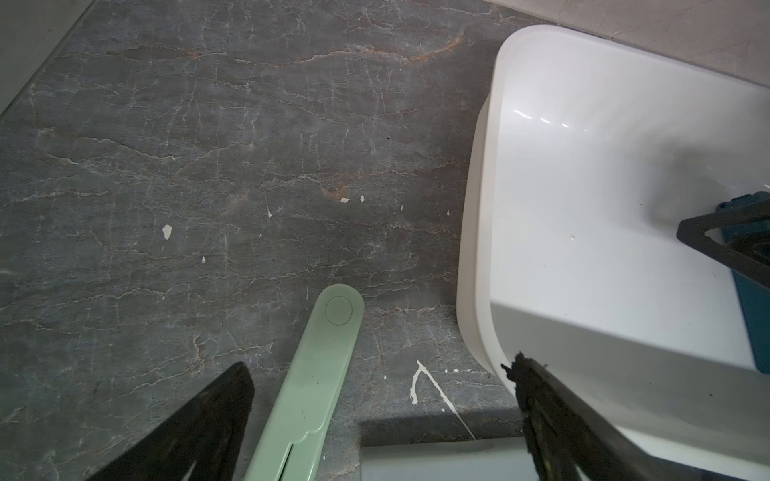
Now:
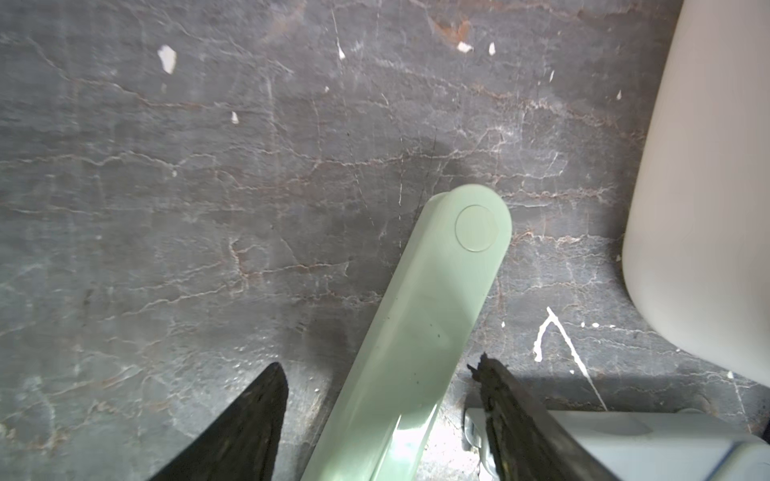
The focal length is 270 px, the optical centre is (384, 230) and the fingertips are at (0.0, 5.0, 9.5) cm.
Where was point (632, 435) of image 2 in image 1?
[475, 451]
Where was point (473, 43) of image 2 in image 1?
[350, 197]
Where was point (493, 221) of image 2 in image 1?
[350, 304]
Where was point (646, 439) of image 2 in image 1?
[485, 453]
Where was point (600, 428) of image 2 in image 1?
[453, 449]
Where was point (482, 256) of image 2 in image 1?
[343, 327]
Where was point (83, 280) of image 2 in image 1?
[96, 375]
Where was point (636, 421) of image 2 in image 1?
[488, 443]
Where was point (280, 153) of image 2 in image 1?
[229, 277]
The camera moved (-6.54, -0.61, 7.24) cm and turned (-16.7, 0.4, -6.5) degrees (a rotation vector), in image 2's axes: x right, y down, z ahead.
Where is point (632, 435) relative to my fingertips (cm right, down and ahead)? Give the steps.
In image 1: (475, 451)
Lens distortion: small
Without the rotation = (475, 451) rotated by (16.7, -0.4, 6.5) degrees = (441, 349)
Parallax in x = 441 - 632 = -191 px
Pixels from centre = 441 - 384 = 57 px
Depth = (focal length · move right - pixels from centre · move ahead) / parallax = (270 · (-6.54) - 57 · 7.24) / (-191) = (-1765.8 - 412.68) / (-191) = -2178.48 / (-191) = 11.4 cm
Right of the camera ≈ 10.5 cm
Down from the camera ≈ 8.1 cm
From the fingertips = (right, down, depth) - fingertips = (10.5, 8.1, 11.4) - (0.0, 5.0, 9.5) = (10.5, 3.1, 1.9) cm
Between the fingers? no
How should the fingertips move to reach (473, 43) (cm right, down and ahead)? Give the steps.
In image 1: (350, 197)
Lens distortion: small
Without the rotation = (350, 197) rotated by (16.7, -0.4, 6.5) degrees = (354, 108)
Parallax in x = 354 - 473 = -119 px
Pixels from centre = 354 - 384 = -30 px
Depth = (focal length · move right - pixels from centre · move ahead) / parallax = (270 · (-6.54) - (-30) · 7.24) / (-119) = (-1765.8 - (-217.2)) / (-119) = -1548.6 / (-119) = 13.0 cm
Right of the camera ≈ 4.3 cm
Down from the camera ≈ -8.5 cm
From the fingertips = (right, down, depth) - fingertips = (4.3, -8.5, 13.0) - (0.0, 5.0, 9.5) = (4.3, -13.5, 3.5) cm
Between the fingers? no
